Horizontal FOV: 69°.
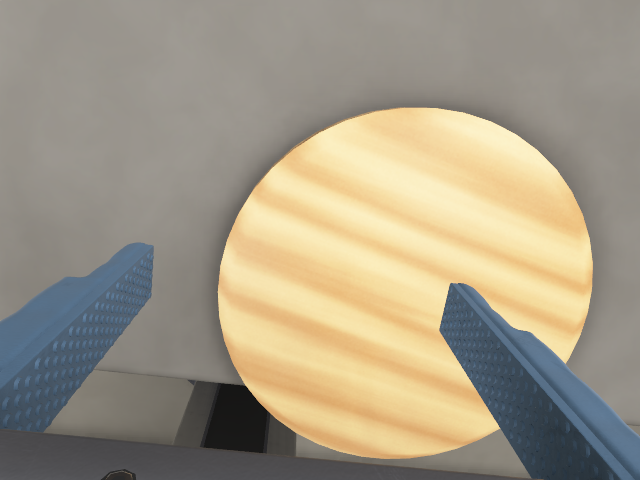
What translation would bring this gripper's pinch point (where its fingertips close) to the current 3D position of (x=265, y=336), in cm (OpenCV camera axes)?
(-3.2, 4.9, 13.9)

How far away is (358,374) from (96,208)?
23.0 centimetres

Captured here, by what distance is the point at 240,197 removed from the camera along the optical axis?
34.5 cm

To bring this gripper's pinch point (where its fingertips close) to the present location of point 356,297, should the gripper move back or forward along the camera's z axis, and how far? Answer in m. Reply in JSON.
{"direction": "forward", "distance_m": 0.134}

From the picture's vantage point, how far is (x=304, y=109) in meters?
0.33

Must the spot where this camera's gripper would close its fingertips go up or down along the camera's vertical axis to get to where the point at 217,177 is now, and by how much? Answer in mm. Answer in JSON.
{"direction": "up", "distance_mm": 67}

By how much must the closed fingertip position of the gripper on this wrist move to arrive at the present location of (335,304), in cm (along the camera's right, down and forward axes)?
(1.9, 2.5, 13.4)

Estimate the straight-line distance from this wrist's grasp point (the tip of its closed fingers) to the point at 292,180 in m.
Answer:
0.12

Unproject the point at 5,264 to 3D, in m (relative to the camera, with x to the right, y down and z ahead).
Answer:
(-0.235, 0.018, 0.351)

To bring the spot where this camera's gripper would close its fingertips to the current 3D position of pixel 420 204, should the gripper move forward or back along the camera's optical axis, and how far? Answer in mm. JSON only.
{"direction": "forward", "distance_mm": 117}

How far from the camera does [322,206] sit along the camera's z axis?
1.054 feet

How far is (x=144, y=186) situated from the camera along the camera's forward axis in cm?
34.0

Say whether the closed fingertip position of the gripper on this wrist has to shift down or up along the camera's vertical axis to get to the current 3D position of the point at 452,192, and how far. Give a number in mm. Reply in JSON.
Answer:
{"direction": "up", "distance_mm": 54}

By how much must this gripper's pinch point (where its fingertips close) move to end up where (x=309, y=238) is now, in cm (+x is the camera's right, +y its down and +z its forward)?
(0.1, -2.3, 12.0)

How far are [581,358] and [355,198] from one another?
245 millimetres

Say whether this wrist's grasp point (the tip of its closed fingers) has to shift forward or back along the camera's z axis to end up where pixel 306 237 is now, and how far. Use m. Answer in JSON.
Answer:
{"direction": "forward", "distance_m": 0.120}

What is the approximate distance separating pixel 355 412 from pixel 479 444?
1.17 meters

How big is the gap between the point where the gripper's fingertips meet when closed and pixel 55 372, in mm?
106

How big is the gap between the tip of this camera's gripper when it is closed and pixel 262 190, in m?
0.13

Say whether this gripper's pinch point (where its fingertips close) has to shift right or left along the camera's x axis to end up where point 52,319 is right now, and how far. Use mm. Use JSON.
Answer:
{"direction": "left", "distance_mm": 63}
